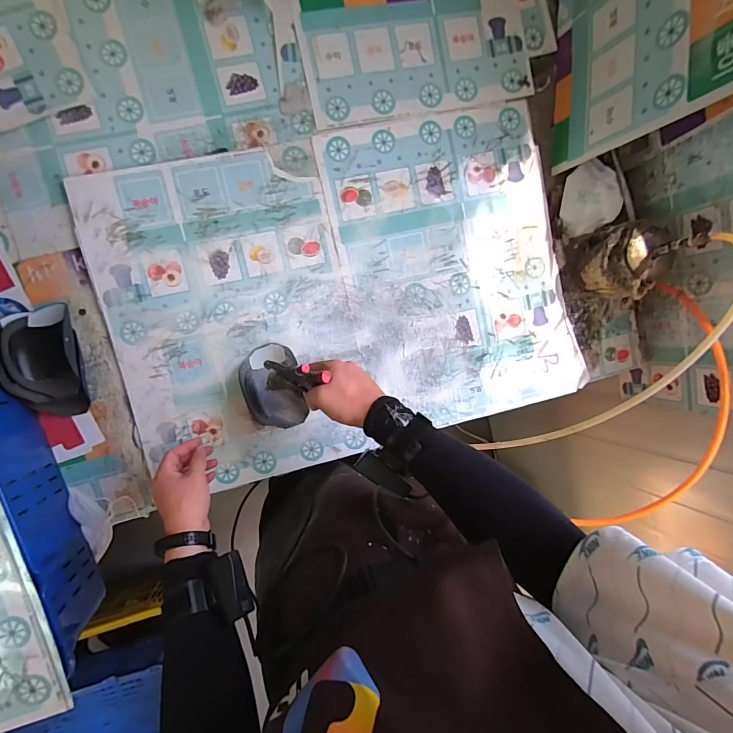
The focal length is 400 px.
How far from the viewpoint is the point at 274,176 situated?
26.30 inches

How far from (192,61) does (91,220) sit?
29.9cm

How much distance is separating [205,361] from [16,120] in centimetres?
45.1

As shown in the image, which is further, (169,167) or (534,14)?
(534,14)

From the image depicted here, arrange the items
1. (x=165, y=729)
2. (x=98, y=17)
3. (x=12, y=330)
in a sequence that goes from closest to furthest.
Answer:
(x=165, y=729)
(x=12, y=330)
(x=98, y=17)

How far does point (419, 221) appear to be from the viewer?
717 mm

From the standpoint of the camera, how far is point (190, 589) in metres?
0.417

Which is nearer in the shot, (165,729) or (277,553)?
(165,729)

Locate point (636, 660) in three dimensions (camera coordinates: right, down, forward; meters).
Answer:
(0.169, 0.186, 0.244)

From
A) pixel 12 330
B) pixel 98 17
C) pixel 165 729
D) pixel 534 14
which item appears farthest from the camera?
pixel 534 14

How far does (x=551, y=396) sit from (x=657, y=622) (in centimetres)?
54.3

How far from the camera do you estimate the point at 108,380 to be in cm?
62.9

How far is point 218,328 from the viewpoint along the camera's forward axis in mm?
653

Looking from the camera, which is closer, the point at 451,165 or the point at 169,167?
the point at 169,167

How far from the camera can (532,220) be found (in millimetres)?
757

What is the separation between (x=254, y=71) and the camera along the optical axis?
67.2cm

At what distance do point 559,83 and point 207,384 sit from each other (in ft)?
2.657

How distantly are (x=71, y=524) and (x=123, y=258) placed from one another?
44.1 cm

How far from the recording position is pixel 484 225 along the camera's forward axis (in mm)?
737

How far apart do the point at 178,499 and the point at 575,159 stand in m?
0.838

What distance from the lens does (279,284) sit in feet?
2.201

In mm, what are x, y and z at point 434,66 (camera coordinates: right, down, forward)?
(114, -509, 719)

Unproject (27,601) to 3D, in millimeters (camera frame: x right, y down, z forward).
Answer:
(-417, 290, 448)
